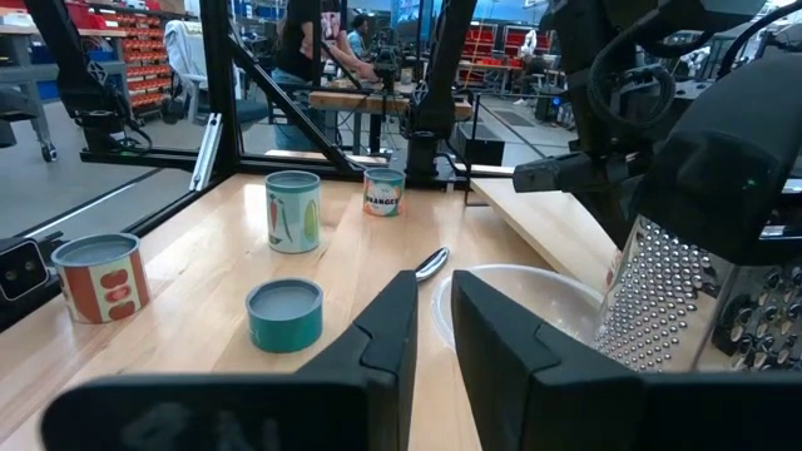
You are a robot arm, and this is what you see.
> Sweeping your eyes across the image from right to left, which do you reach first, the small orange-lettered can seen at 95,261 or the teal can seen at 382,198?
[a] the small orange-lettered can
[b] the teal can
b
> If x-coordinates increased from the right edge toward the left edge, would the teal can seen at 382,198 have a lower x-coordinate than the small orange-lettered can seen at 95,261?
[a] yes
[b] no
a
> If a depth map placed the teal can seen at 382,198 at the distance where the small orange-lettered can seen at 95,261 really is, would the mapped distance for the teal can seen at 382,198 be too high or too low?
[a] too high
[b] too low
b
